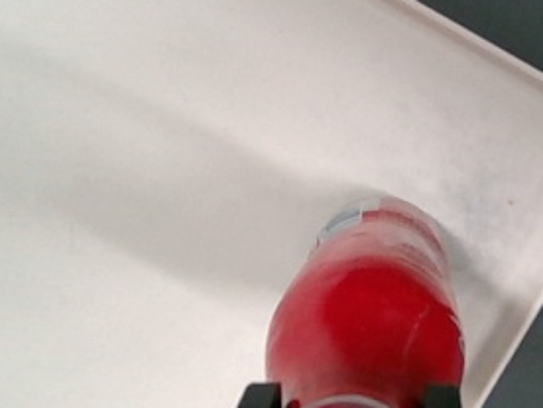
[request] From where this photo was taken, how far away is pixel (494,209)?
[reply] about 30.2 centimetres
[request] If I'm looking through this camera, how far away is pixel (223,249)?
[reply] about 32.2 centimetres
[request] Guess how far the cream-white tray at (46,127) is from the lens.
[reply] about 32.9 centimetres
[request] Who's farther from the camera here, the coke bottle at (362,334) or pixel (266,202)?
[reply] pixel (266,202)
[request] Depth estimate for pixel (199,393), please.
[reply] about 33.2 centimetres
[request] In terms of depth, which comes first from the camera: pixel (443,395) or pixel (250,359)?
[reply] pixel (443,395)
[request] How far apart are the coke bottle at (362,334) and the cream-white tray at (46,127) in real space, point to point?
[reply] about 21.5 centimetres
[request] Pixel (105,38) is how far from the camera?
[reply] about 32.0 centimetres
